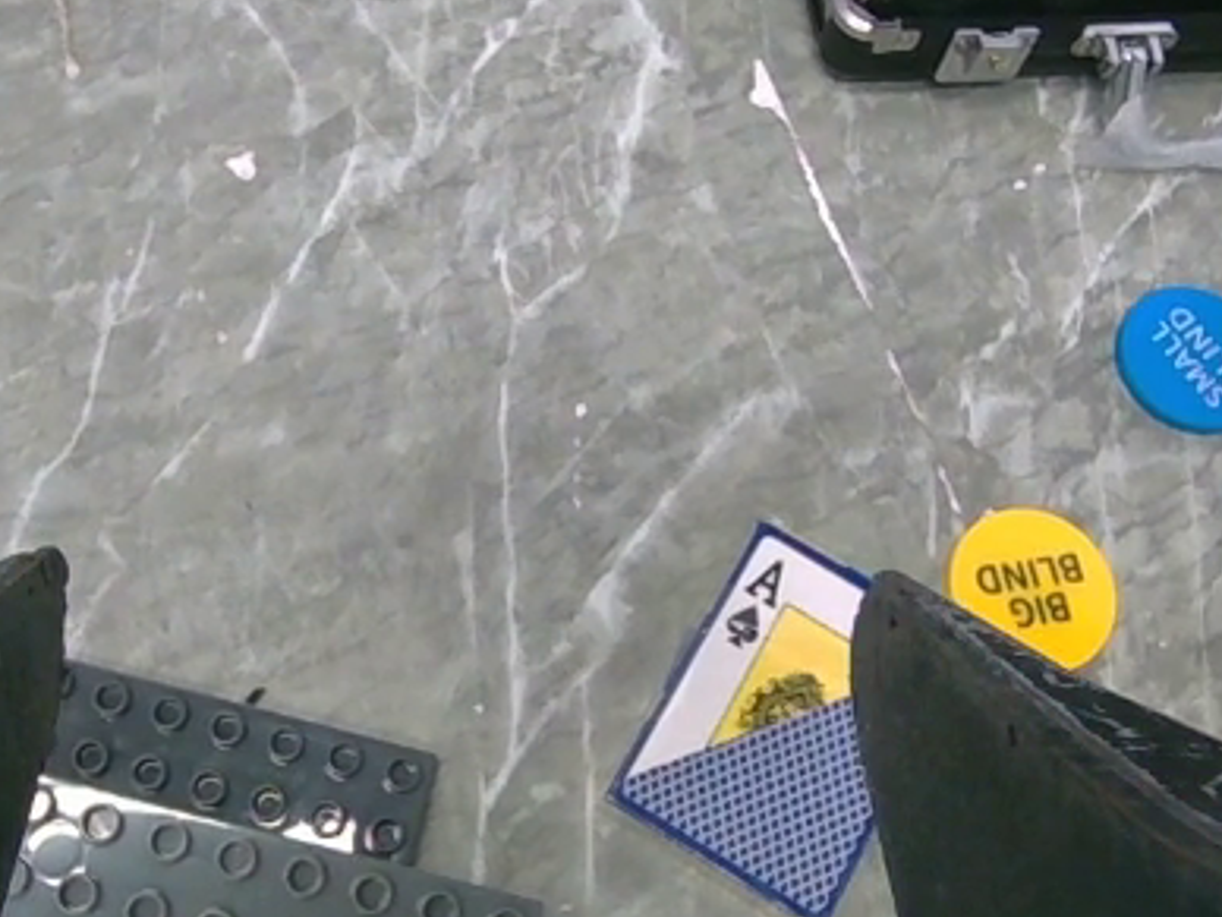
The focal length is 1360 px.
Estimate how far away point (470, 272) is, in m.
0.43
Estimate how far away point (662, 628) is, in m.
0.39
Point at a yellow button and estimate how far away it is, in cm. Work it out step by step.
Pixel: (1028, 565)
Opposite edges: (964, 533), (1112, 622)
Span in pixels = √((1112 - 964)² + (622 - 533)²) = 173 px
True span ≈ 4.9 cm
Distance = focal length × true span / span in pixels = 1360 × 4.9 / 173 = 38.5 cm
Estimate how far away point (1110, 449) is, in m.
0.42
